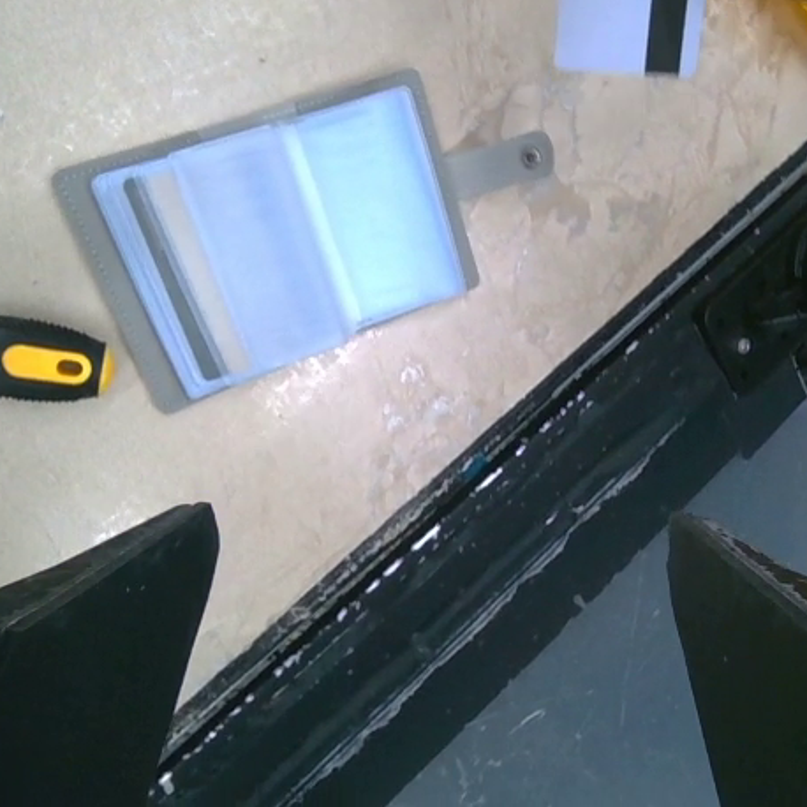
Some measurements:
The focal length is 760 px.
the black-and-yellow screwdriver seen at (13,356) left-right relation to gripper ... left
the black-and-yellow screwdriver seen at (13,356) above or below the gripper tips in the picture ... above
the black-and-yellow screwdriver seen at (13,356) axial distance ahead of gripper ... 11 cm
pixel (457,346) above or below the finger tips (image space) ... above
